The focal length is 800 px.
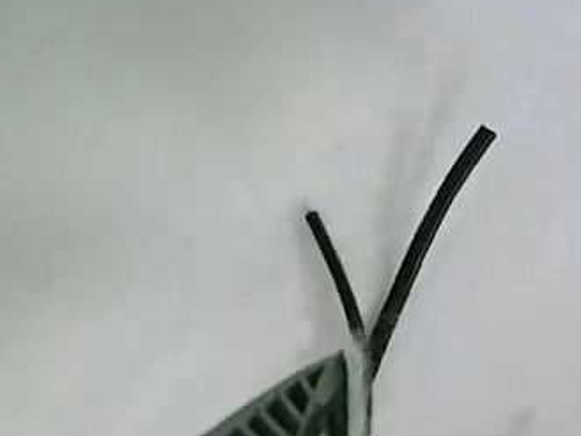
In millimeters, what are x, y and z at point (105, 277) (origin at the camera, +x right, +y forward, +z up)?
(-44, 199, -14)

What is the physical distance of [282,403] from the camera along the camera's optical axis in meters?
0.111

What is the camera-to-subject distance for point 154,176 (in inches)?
7.92

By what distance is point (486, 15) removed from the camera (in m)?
0.213

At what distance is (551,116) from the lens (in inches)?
8.41

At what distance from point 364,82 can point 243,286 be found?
0.061 m

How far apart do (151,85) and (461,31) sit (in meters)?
0.082

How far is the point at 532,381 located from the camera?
0.688ft

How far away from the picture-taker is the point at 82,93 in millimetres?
200

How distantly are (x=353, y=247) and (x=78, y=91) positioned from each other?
7.6 centimetres

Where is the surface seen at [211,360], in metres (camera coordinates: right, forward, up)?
(-0.019, 0.201, -0.035)

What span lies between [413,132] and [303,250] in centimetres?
4.3

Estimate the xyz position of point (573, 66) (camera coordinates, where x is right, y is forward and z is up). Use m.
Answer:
(0.078, 0.215, 0.042)

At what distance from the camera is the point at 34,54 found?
0.200 meters

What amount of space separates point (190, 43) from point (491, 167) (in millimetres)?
84

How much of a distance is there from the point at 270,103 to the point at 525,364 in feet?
0.318

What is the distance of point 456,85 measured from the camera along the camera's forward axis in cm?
21.1

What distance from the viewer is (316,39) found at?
207 mm
